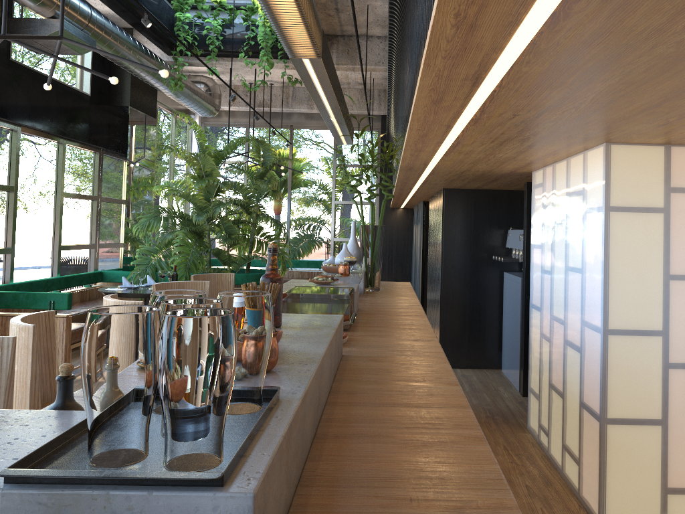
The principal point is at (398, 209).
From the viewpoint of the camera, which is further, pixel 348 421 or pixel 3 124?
pixel 3 124

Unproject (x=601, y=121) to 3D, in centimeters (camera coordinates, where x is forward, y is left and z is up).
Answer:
(259, -88, 38)

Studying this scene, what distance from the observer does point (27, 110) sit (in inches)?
268

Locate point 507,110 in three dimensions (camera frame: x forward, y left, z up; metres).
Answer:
(2.40, -0.44, 0.40)

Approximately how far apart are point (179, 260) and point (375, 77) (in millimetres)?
5181

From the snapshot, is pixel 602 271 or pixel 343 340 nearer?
pixel 343 340

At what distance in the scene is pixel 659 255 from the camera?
3.16 meters

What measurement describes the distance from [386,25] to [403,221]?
206 inches

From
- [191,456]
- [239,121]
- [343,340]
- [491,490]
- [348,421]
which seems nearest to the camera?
[191,456]

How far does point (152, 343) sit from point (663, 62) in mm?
1526

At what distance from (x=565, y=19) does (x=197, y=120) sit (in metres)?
12.4

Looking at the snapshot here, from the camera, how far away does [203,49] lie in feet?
27.9

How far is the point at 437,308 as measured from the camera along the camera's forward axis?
6.94 m

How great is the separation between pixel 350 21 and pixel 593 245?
19.7 feet

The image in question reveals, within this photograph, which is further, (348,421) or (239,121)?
(239,121)

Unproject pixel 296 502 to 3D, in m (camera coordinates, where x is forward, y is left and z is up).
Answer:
(1.03, 0.18, -0.51)

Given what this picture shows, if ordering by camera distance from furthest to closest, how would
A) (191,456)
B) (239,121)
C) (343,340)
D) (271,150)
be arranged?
(239,121)
(271,150)
(343,340)
(191,456)

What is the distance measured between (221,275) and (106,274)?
431cm

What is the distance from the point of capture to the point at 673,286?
3153 millimetres

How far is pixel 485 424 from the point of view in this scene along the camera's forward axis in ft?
15.6

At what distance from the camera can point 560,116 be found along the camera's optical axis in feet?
8.18

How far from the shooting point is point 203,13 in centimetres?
906

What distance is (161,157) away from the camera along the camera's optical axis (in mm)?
11241
